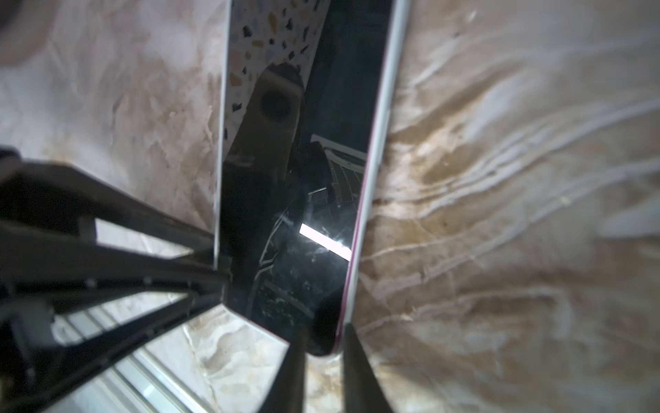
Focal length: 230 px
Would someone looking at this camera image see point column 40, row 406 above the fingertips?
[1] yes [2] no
[2]

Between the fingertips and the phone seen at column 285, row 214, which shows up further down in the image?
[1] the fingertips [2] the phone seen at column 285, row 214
[1]

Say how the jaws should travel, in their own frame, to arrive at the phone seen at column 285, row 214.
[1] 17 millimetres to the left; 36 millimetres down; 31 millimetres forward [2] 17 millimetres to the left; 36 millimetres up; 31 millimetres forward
[2]

